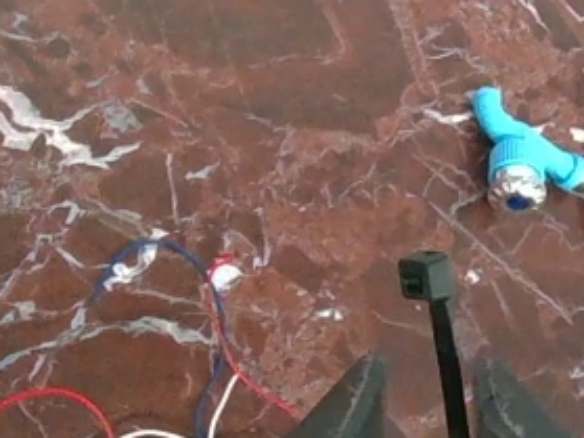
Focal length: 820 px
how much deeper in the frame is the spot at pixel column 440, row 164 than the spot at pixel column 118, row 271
About 4.8 inches.
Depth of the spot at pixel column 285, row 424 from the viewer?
About 16.6 inches.
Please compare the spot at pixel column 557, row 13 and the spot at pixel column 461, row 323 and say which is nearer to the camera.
The spot at pixel column 461, row 323.
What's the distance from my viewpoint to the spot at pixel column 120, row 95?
About 17.3 inches.
